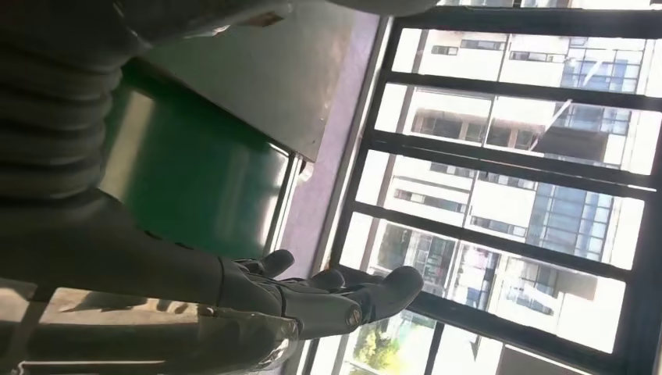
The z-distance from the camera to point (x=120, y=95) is 33.2 cm.
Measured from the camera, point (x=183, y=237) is 45.9 cm away.
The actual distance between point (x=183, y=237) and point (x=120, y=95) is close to 20.4 cm.
